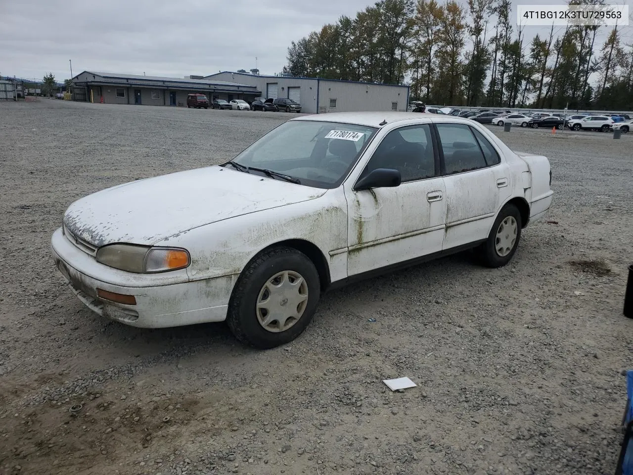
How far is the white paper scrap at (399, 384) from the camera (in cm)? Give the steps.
Edges: (382, 381), (416, 385)
Physical size ~ 21.9 cm
Apparent size = sqrt((416 - 382)**2 + (385 - 381)**2) = 34 px
Focal length ~ 510 px
Distance = focal length * physical size / apparent size = 510 * 21.9 / 34 = 328.5 cm
